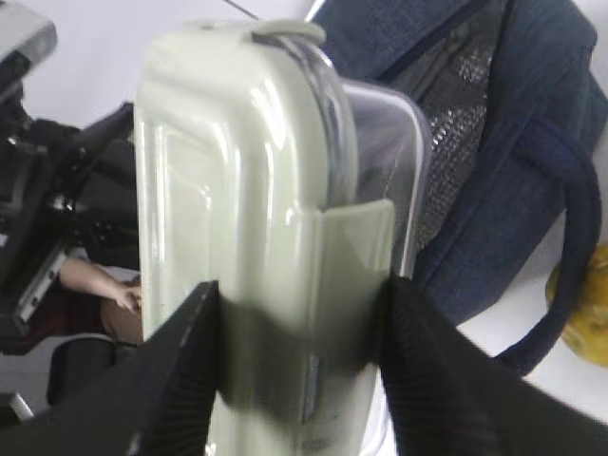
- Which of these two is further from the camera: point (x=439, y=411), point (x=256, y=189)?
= point (x=256, y=189)
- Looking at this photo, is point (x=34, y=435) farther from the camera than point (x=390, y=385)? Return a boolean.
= false
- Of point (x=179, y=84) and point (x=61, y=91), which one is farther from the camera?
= point (x=61, y=91)
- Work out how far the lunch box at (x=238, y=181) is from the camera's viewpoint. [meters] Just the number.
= 0.093
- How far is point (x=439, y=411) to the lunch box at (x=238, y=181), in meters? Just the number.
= 0.054
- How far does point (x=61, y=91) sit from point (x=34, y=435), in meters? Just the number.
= 0.866
